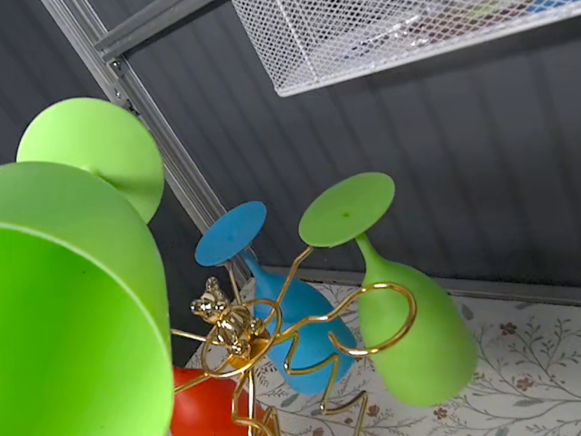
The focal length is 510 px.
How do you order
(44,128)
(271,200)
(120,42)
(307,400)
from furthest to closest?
(271,200), (120,42), (307,400), (44,128)

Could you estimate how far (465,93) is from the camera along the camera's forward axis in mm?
566

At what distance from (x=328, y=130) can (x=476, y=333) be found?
0.304 meters

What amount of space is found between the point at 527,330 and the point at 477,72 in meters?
0.278

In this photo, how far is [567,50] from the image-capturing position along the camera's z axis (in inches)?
19.20

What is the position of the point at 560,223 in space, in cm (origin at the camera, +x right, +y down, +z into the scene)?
(29.4, 0.8, 60.8)

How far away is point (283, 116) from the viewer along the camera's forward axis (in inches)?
29.00

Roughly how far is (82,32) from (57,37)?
4.0 centimetres

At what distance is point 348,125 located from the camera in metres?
0.681

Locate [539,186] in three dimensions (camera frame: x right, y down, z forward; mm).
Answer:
(263, -30, 592)

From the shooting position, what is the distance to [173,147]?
915mm

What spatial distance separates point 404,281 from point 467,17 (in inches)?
7.29

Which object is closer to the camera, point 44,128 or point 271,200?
point 44,128

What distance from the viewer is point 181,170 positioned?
3.062 ft

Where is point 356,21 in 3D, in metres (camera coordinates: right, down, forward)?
(0.052, -0.153, 0.455)

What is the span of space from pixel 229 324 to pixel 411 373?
0.163m

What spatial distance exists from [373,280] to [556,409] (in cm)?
26.4

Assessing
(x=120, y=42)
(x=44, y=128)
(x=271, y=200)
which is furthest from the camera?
(x=271, y=200)

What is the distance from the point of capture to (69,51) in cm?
81.5

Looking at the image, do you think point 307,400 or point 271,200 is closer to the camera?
point 307,400

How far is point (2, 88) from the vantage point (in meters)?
0.740

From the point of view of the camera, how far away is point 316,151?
2.453 ft

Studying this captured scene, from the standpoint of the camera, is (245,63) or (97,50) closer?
(245,63)
